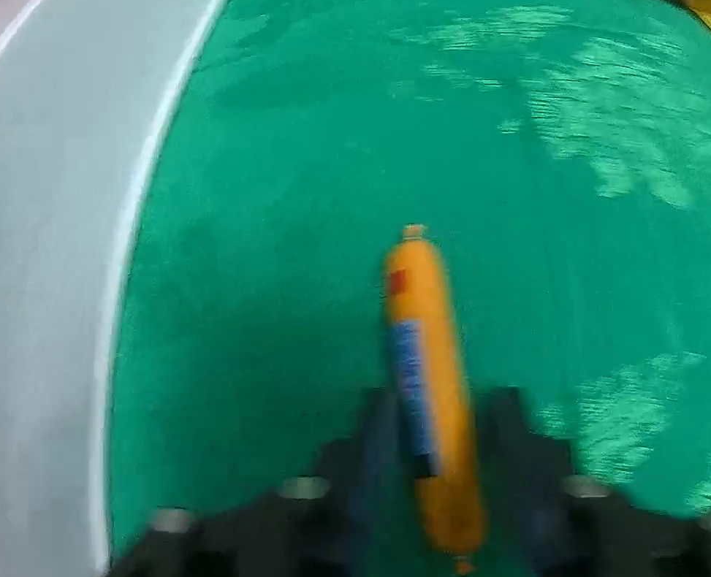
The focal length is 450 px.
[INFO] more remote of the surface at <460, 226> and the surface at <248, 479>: The surface at <460, 226>
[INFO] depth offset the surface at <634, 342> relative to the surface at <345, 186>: -1.7 inches
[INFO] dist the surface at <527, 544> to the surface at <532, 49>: 8.2 inches
